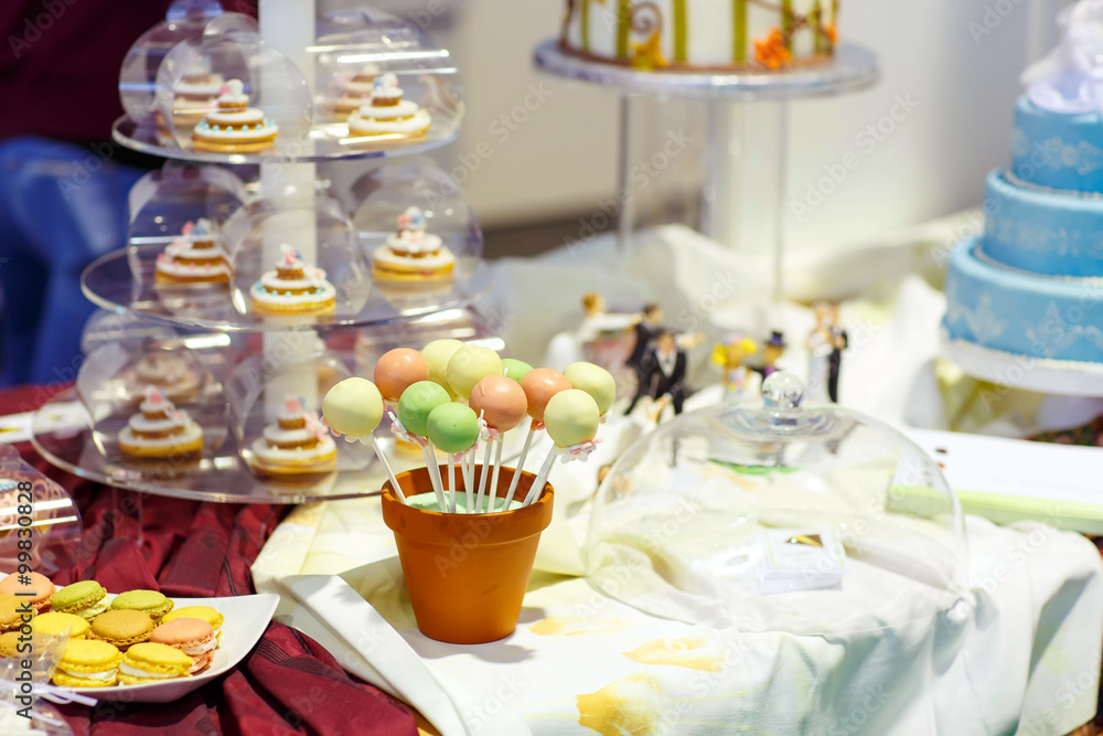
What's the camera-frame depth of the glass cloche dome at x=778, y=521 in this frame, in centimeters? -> 145.7
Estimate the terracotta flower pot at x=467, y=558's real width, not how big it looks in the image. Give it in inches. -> 5.1
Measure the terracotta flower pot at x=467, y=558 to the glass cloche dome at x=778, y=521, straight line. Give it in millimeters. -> 271
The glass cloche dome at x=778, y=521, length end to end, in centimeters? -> 28.6
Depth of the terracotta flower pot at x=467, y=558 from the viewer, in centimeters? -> 132.3
